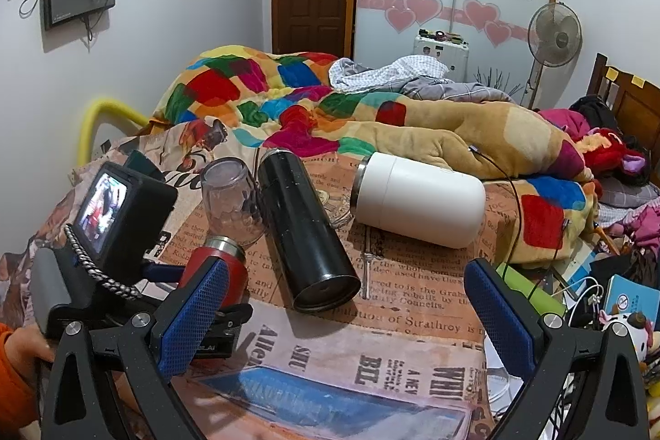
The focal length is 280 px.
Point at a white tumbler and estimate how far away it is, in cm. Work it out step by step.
Position in the image: (404, 196)
Edges: (408, 236), (427, 164)
Size in the image = sqrt((427 - 408)^2 + (236 - 164)^2) = 74 px
Real size ≈ 7.9 cm
Depth = focal length * real size / size in the image = 280 * 7.9 / 74 = 29.9 cm
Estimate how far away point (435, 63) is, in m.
1.003
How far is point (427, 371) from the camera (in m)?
0.200
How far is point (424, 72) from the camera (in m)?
0.871
